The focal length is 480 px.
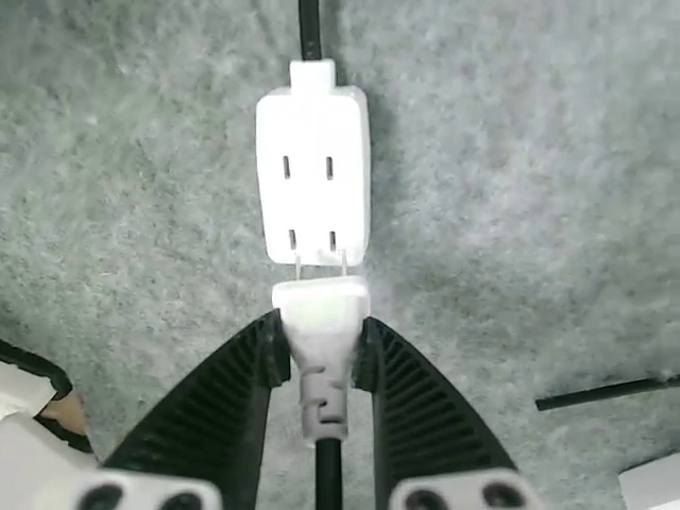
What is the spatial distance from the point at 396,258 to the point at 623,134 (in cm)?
7.4

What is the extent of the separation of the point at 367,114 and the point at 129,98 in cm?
7.4

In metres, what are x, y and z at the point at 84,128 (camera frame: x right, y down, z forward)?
(-0.084, -0.040, 0.153)

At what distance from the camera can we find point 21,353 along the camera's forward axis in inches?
8.53

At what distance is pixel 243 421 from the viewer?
92mm

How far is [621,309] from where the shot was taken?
0.518ft

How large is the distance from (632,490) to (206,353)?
0.588 ft

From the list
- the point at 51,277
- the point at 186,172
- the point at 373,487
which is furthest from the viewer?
the point at 373,487

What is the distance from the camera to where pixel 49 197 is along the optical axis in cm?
16.9

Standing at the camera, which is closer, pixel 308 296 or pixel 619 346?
pixel 308 296

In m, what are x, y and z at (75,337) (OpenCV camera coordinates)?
(-0.117, 0.035, 0.207)

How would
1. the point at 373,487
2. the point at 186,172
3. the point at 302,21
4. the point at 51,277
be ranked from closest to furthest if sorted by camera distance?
the point at 302,21 < the point at 186,172 < the point at 51,277 < the point at 373,487

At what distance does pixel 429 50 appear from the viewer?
12.6 cm

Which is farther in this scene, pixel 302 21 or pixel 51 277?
pixel 51 277

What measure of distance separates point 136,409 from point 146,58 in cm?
15.8

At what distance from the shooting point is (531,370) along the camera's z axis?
177 mm

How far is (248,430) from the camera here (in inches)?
3.61

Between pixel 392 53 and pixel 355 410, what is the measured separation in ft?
0.463

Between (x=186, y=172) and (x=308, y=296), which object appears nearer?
(x=308, y=296)

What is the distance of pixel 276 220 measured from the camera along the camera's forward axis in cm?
13.7

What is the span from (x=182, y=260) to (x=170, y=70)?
6.7cm

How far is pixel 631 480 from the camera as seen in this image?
0.192m

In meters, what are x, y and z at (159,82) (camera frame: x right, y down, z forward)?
(-0.055, -0.051, 0.142)
